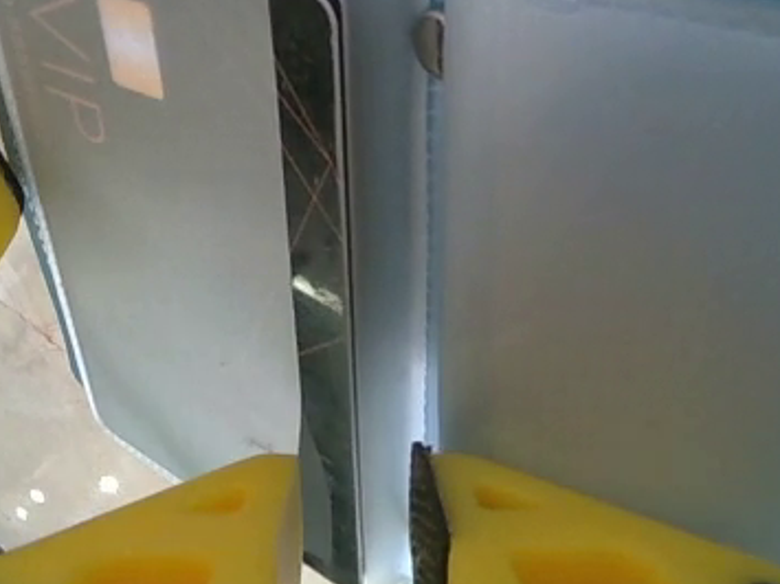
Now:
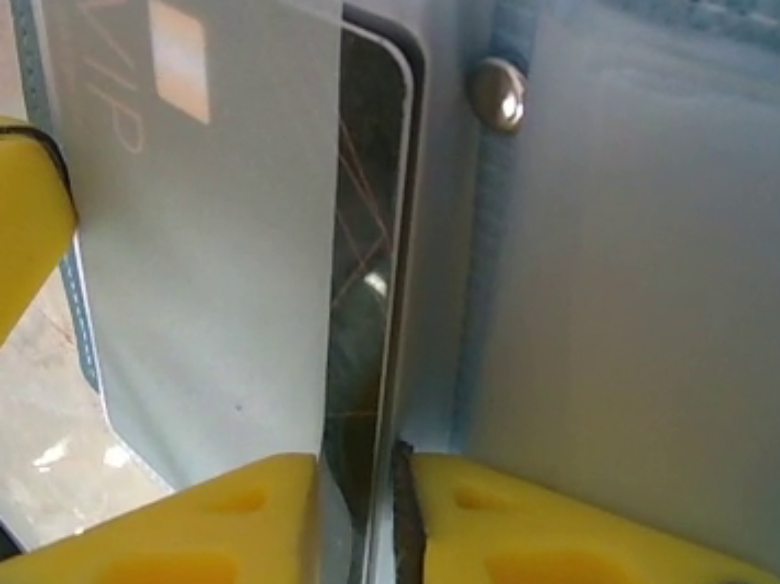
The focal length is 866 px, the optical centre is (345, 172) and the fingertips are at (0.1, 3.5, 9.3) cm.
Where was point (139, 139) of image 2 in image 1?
[100, 129]
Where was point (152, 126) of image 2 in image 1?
[110, 114]
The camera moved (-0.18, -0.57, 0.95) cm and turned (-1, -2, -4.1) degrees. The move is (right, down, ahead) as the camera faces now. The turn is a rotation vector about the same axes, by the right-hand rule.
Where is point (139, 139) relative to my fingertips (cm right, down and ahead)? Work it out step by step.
In image 1: (100, 129)
Lens distortion: small
Corrected for the turn = (100, 129) rotated by (1, 2, 4.1) degrees = (136, 98)
Disparity in y = 98 - 139 = -41 px
Pixels from centre = 98 - 172 = -74 px
Depth = (focal length * move down - pixels from centre * move ahead) / disparity = (866 * (-0.57) - (-74) * 0.95) / (-41) = (-493.62 - (-70.3)) / (-41) = -423.32 / (-41) = 10.3 cm
Right of the camera = (x - centre x) * depth / focal length = (139 - 345) * 10.3 / 866 = -2.5 cm
Down from the camera = (y - centre y) * depth / focal length = (139 - 172) * 10.3 / 866 = -0.4 cm
Offset = (right, down, depth) - fingertips = (-2.5, -0.4, 10.3) - (0.1, 3.5, 9.3) = (-2.6, -3.9, 1.0) cm
Between the fingers? no
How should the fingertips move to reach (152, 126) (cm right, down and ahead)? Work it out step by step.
In image 1: (110, 114)
Lens distortion: small
Corrected for the turn = (110, 114) rotated by (1, 2, 4.1) degrees = (147, 84)
Disparity in y = 84 - 126 = -42 px
Pixels from centre = 84 - 172 = -88 px
Depth = (focal length * move down - pixels from centre * move ahead) / disparity = (866 * (-0.57) - (-88) * 0.95) / (-42) = (-493.62 - (-83.6)) / (-42) = -410.02 / (-42) = 9.8 cm
Right of the camera = (x - centre x) * depth / focal length = (152 - 345) * 9.8 / 866 = -2.2 cm
Down from the camera = (y - centre y) * depth / focal length = (126 - 172) * 9.8 / 866 = -0.5 cm
Offset = (right, down, depth) - fingertips = (-2.2, -0.5, 9.8) - (0.1, 3.5, 9.3) = (-2.3, -4.0, 0.5) cm
Between the fingers? no
